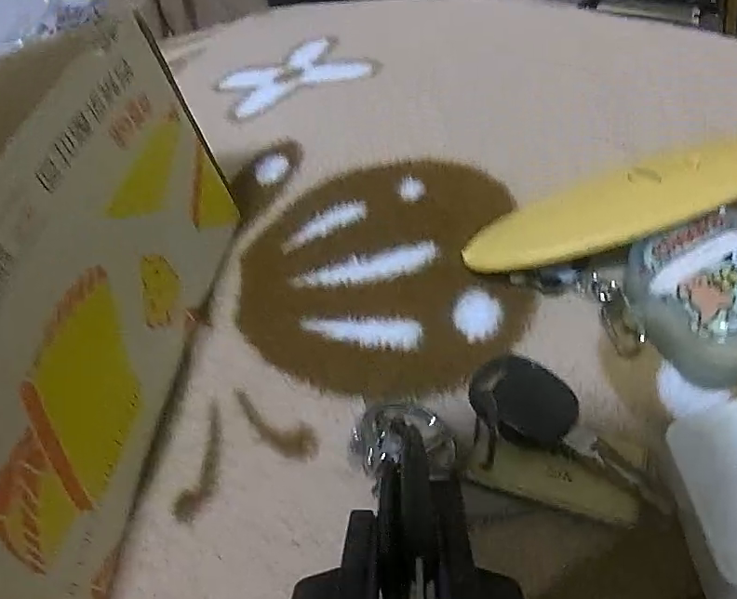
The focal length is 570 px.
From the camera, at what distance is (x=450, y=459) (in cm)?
14.6

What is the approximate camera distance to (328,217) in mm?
234

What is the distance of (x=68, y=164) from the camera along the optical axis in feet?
0.473

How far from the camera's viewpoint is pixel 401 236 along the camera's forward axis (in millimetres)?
217

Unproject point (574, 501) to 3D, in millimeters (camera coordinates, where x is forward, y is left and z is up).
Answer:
(141, -56, -54)

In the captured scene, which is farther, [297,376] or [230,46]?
[230,46]

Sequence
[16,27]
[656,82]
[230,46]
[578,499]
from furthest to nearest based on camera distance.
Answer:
[16,27]
[230,46]
[656,82]
[578,499]

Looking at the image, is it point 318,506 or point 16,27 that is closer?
point 318,506

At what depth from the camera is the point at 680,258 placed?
0.160 m

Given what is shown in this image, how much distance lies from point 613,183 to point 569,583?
13.7cm

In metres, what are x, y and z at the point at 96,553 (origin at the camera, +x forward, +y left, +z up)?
(0.158, 0.090, -0.079)

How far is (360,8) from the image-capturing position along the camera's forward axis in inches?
15.38

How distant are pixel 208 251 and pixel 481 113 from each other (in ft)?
0.455

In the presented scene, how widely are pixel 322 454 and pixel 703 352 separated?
11.8 centimetres

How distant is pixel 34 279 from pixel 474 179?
0.167m

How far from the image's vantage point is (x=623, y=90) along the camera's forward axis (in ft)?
0.832

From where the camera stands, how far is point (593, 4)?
2.841ft
